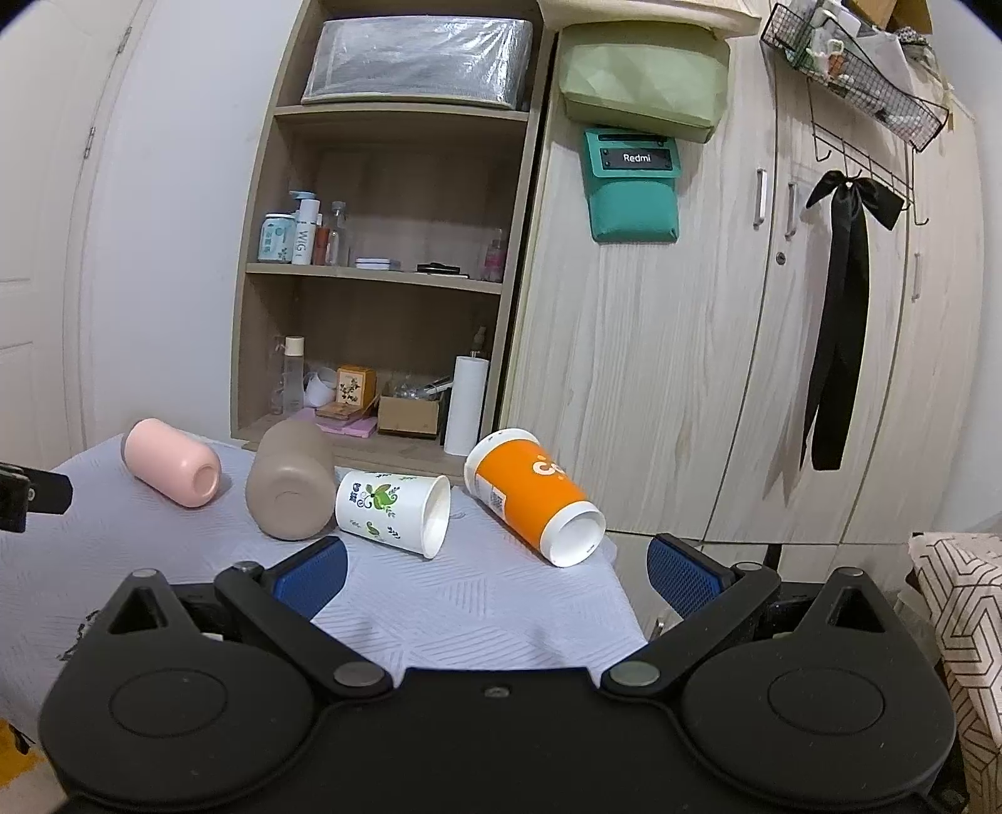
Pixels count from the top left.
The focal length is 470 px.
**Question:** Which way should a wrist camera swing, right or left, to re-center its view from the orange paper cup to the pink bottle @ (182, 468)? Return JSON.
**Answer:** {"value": "left"}

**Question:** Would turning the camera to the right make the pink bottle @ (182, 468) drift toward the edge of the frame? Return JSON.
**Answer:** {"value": "yes"}

